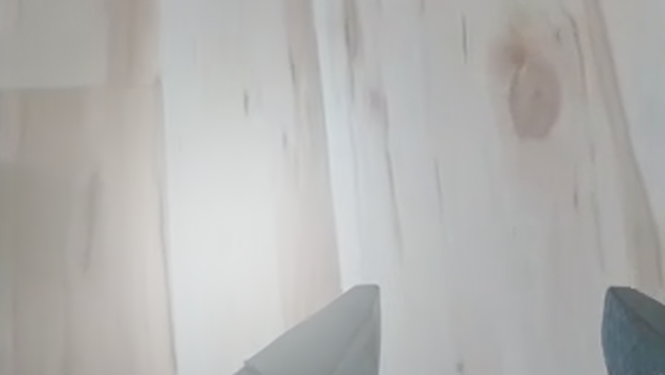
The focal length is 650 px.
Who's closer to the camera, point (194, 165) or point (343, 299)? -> point (343, 299)
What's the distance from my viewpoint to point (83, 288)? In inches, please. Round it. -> 7
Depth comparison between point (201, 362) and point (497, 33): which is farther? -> point (497, 33)
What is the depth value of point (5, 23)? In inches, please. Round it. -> 8
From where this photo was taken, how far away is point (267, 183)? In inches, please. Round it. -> 7
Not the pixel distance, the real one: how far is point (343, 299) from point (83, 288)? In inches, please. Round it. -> 4
